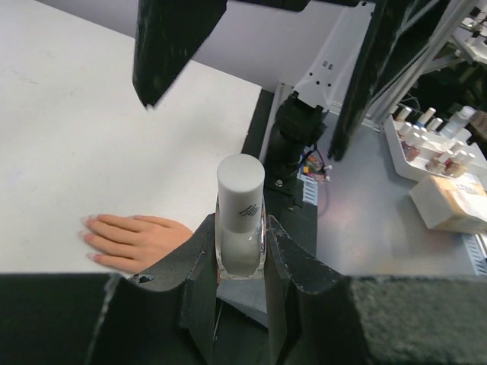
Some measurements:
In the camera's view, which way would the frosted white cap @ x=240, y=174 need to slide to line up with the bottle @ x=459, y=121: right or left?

right

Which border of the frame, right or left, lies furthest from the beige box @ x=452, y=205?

left

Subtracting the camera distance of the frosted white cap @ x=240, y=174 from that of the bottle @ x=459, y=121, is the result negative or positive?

positive

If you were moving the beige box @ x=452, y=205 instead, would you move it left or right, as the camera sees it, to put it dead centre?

left

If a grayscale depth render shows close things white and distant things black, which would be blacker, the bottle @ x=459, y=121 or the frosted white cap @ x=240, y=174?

the bottle

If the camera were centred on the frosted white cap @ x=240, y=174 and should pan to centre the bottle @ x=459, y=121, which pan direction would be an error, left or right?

left

